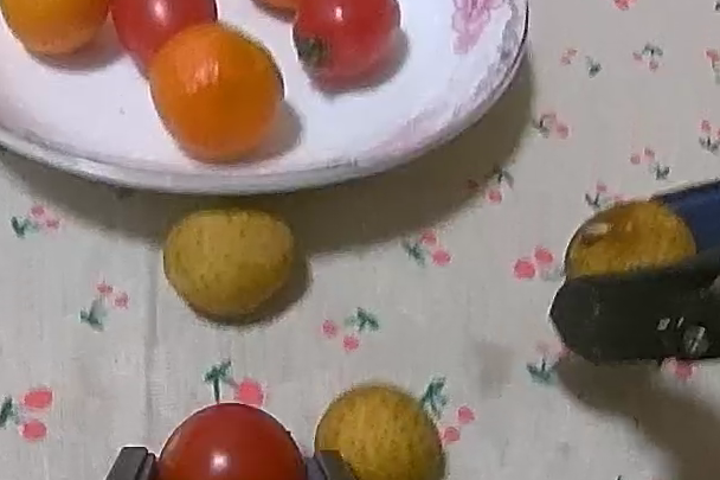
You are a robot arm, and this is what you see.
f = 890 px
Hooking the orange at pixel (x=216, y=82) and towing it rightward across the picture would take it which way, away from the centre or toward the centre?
toward the centre
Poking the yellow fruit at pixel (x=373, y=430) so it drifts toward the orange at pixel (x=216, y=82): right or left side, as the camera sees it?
right
